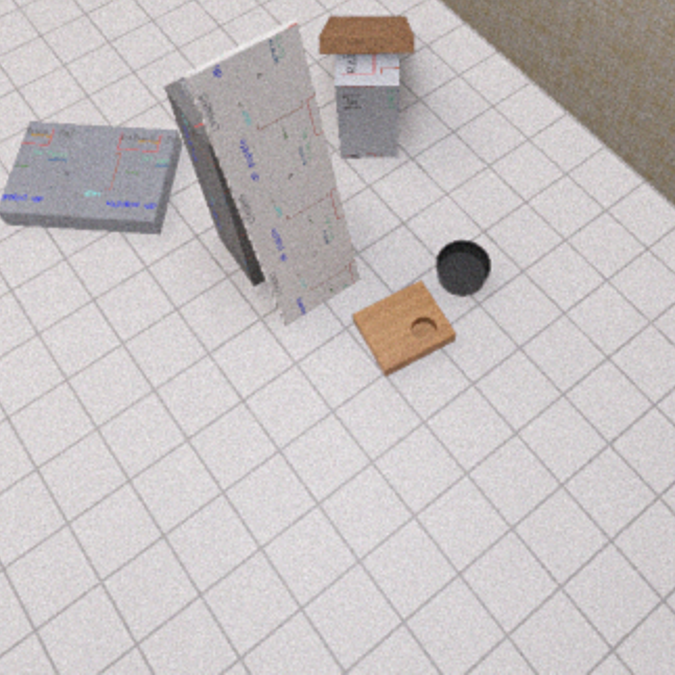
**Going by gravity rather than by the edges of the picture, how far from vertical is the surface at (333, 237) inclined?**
~12°.

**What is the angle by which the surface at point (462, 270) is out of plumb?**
~90°.

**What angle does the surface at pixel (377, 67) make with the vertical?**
~90°.

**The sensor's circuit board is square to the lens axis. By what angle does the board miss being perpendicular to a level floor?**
~66°.

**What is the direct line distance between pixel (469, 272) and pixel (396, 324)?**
~3 inches.

